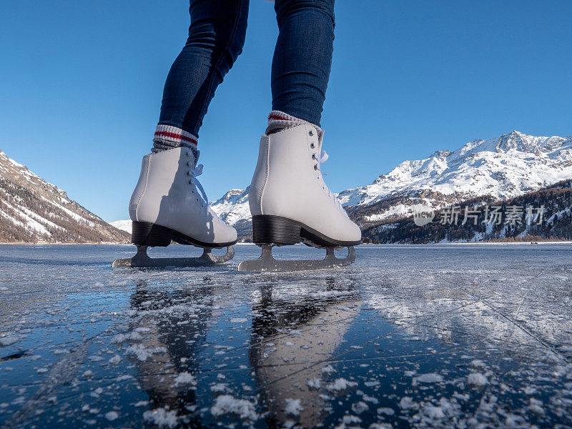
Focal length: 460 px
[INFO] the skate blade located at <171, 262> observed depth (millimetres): 1011
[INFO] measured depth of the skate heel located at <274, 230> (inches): 29.7
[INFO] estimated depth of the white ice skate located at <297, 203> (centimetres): 76.4
